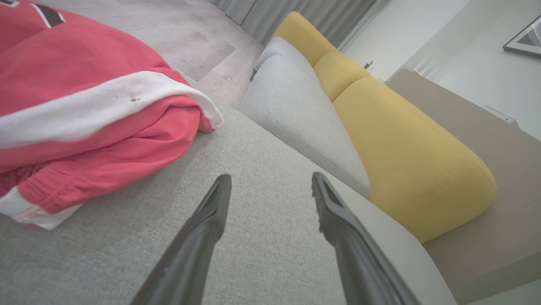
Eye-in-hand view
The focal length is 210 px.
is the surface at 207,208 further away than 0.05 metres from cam yes
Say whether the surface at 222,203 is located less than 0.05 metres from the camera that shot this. no
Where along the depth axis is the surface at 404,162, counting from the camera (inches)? 32.5
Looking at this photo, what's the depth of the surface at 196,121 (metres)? 0.202
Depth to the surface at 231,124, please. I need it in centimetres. 36.7
